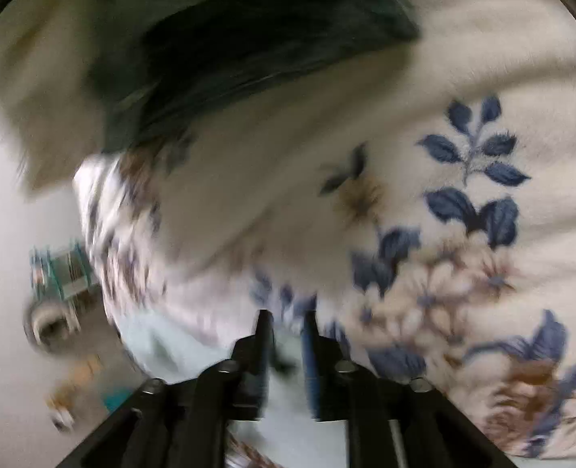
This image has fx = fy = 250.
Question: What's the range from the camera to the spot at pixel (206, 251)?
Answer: Approx. 17.7 centimeters

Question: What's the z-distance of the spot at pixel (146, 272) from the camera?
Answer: Approx. 25.8 centimeters

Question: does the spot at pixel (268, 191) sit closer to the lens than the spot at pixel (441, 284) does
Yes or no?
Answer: No

